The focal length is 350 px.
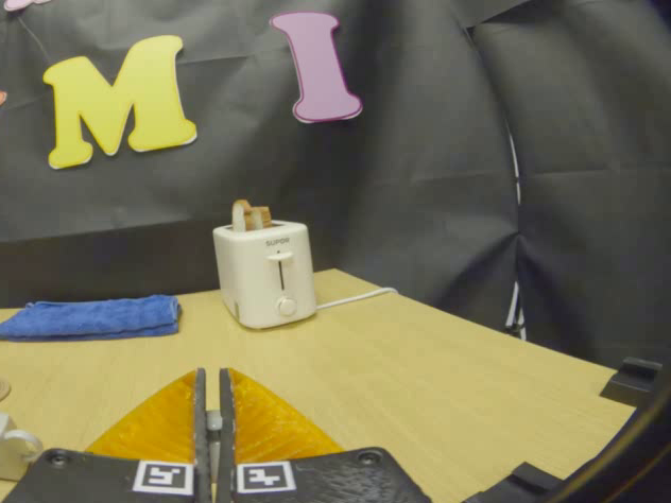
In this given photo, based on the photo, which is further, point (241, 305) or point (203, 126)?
point (203, 126)

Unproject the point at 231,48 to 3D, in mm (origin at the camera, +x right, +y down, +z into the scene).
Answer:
(-195, -519, 611)

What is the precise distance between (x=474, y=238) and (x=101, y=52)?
3.356ft

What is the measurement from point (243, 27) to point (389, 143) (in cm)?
45.8

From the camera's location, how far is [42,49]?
1.532 feet

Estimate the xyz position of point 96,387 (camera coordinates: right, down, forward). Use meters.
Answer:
(-0.258, 0.195, 0.295)

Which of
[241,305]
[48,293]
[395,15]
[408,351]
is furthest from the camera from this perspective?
[395,15]

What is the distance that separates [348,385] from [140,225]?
1.786ft

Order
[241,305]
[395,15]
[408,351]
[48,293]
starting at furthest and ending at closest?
[395,15]
[48,293]
[241,305]
[408,351]

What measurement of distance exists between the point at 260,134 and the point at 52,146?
0.484 meters

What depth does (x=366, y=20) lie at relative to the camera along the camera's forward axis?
25.62 inches

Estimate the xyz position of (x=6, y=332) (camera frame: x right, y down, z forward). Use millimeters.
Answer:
(-527, 184, 356)

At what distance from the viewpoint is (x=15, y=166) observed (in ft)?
1.605

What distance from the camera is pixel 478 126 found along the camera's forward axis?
0.729 metres

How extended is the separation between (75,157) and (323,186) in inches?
22.03

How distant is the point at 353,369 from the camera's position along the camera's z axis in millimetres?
368

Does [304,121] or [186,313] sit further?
[304,121]

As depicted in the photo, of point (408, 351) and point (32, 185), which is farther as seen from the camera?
point (32, 185)

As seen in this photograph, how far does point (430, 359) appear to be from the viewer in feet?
1.220

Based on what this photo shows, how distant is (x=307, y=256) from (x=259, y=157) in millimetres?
297

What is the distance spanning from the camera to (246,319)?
19.33 inches

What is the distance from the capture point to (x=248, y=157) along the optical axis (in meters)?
0.655

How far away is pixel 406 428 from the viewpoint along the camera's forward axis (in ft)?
0.830
